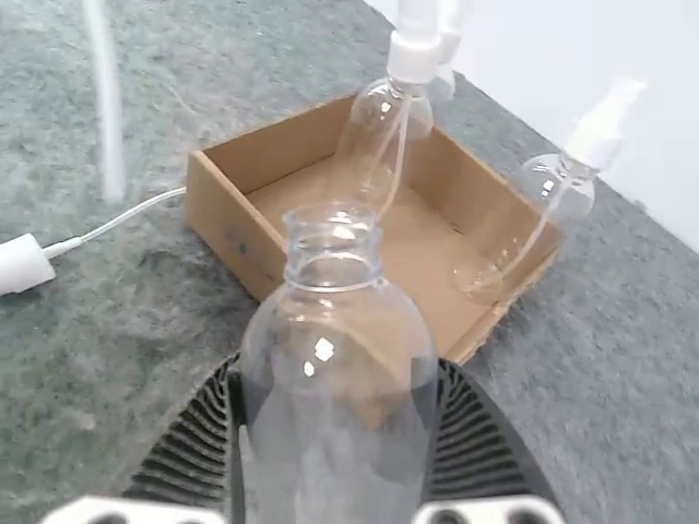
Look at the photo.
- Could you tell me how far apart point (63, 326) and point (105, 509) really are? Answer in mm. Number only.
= 175
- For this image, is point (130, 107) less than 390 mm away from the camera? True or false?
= true
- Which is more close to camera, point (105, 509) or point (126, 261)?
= point (105, 509)
